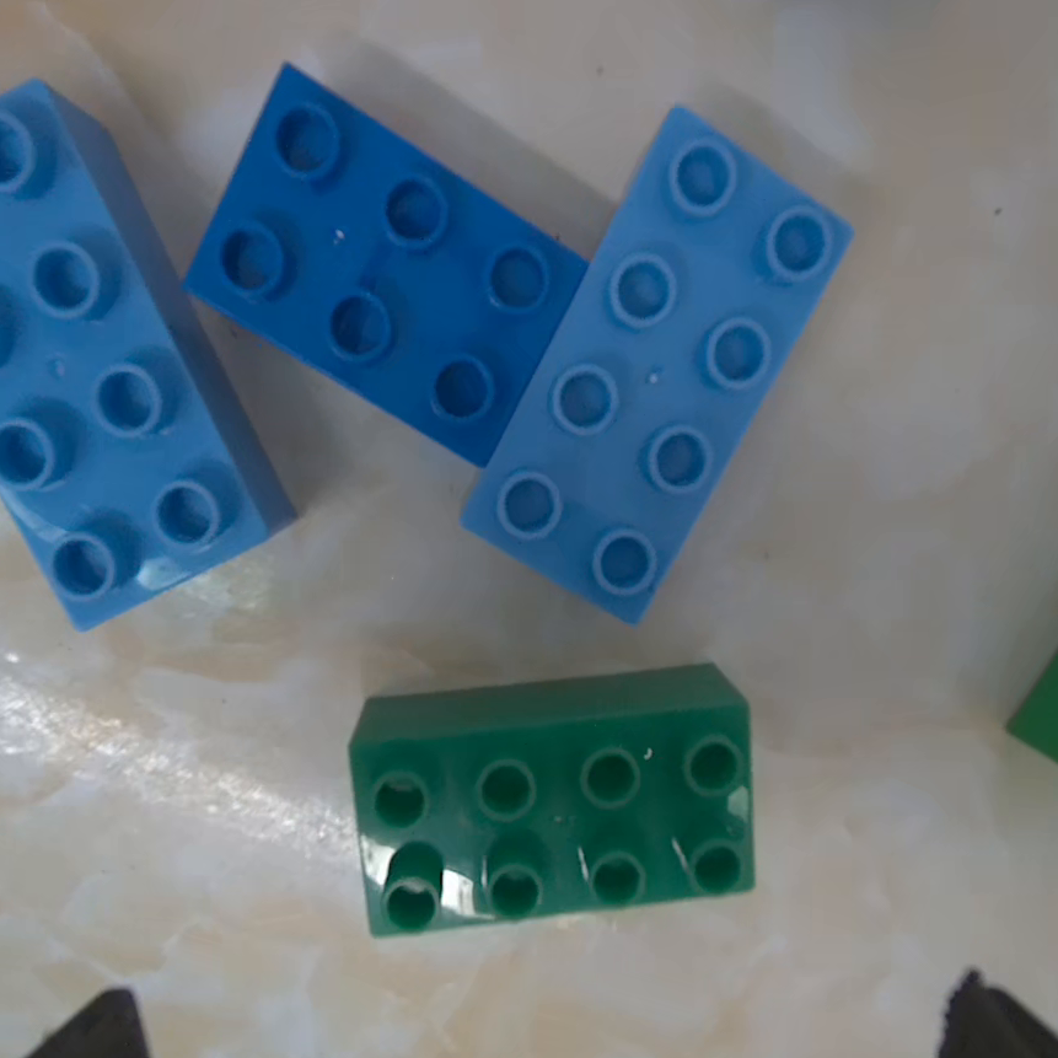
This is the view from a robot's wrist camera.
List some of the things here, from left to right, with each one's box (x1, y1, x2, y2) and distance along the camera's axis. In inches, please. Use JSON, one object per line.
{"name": "blue toy brick", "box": [186, 65, 585, 466], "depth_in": 4.6}
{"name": "green toy brick", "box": [349, 665, 753, 936], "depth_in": 5.2}
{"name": "blue toy brick", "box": [462, 108, 853, 623], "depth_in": 4.8}

